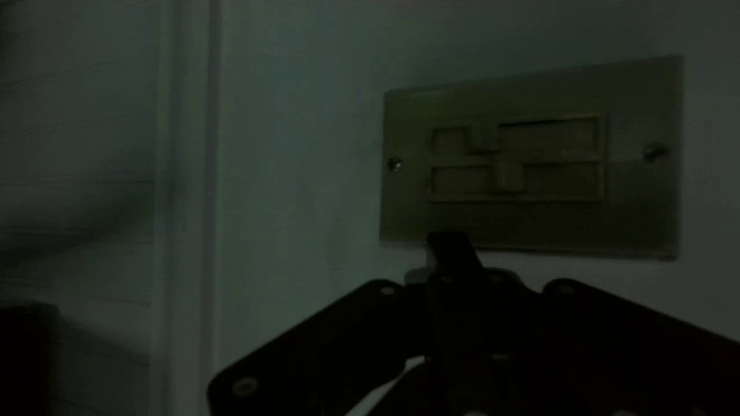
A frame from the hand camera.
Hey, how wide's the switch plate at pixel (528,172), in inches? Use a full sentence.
Width-wise, the switch plate at pixel (528,172) comes in at 2.7in.
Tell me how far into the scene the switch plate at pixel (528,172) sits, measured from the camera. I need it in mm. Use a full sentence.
The camera is separated from the switch plate at pixel (528,172) by 162mm.
